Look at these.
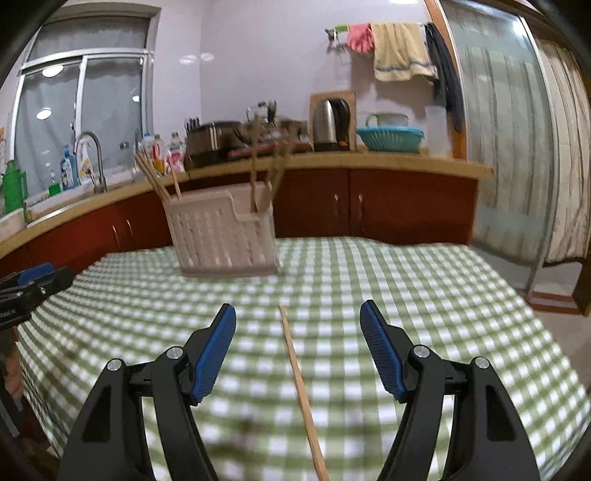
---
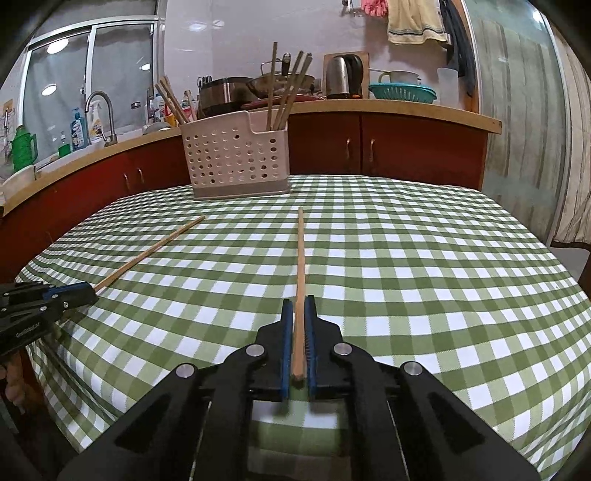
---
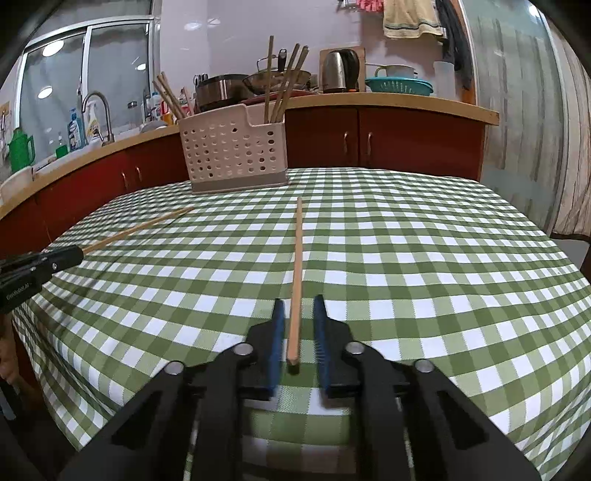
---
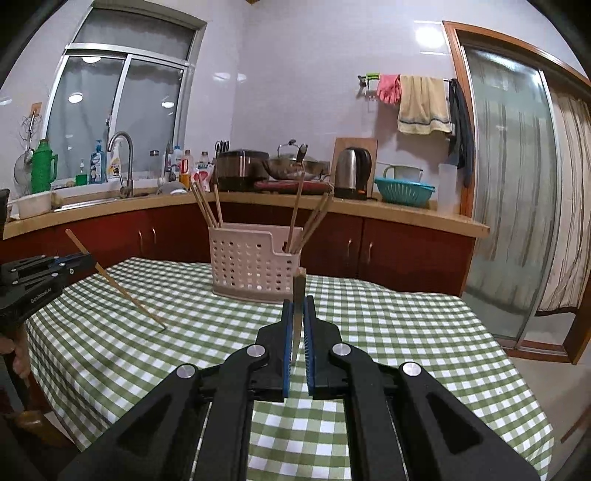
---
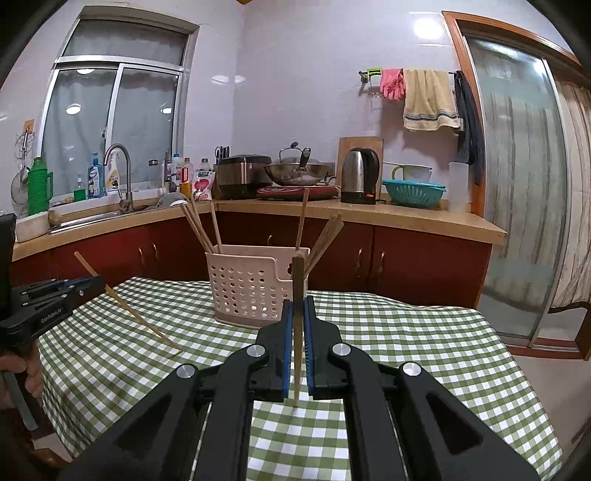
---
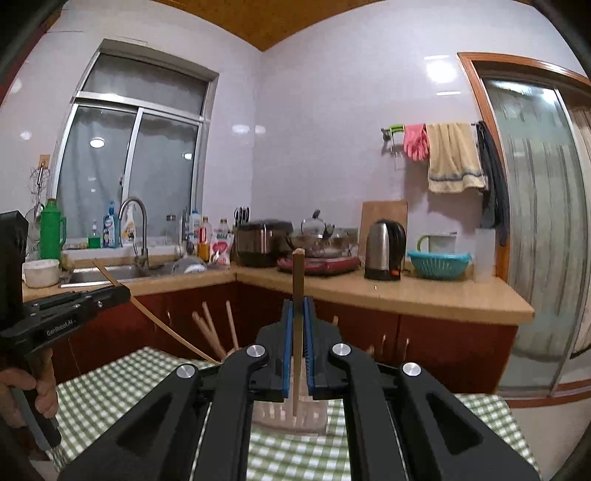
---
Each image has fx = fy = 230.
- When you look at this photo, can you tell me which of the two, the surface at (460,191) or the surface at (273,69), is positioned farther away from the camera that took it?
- the surface at (273,69)
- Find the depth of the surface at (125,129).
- 41.7 inches
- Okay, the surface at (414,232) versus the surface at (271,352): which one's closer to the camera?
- the surface at (271,352)
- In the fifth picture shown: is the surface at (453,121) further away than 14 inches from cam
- yes
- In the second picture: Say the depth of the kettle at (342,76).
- 26.3 inches
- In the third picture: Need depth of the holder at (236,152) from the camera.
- 13.2 inches
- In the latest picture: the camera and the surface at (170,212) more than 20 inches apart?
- yes
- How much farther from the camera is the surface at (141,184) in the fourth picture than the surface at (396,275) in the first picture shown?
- 31.3 inches
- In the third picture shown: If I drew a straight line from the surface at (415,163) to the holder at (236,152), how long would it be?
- 19.1 inches
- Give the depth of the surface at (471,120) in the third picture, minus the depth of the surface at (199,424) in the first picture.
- 9.8 inches
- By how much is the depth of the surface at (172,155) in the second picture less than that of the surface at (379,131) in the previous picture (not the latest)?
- 10.1 inches
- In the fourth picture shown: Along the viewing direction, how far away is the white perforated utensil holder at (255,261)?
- 16.8 inches
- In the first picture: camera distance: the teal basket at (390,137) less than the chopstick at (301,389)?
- no
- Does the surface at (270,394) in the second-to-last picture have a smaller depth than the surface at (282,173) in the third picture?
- yes
